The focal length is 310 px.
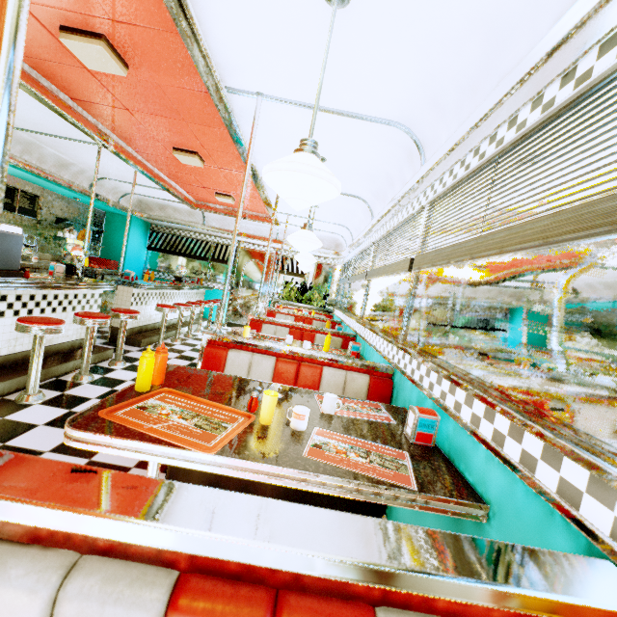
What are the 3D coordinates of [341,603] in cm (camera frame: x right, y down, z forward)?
(7, 59, 62)

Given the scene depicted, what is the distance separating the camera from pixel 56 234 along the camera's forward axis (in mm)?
6969

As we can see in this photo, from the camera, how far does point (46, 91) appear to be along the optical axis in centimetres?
319

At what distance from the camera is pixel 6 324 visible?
3.28 metres

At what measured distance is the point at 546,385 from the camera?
1104mm

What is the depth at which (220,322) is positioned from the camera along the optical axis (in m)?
2.64

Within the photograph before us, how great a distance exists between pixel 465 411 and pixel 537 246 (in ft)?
2.65

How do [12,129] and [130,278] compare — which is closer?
[12,129]

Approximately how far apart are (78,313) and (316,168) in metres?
3.57

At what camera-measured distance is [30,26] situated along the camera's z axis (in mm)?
2428

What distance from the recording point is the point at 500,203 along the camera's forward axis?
1.52m

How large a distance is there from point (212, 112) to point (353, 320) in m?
3.46

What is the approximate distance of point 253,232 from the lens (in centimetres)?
837

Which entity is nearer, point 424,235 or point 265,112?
point 424,235

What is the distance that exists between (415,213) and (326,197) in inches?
61.7

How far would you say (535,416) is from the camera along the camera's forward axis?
1094mm

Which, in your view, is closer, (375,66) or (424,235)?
(375,66)

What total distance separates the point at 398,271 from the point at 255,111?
1.87 metres

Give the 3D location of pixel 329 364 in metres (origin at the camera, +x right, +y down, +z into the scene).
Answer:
(0.18, 0.48, 2.64)

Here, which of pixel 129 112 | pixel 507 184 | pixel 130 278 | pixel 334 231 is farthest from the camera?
pixel 334 231

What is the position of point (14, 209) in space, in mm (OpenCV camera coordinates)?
(-5624, -1893, 5910)

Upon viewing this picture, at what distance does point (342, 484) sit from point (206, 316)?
9068mm

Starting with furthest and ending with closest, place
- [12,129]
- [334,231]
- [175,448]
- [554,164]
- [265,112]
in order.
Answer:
[334,231], [265,112], [554,164], [175,448], [12,129]
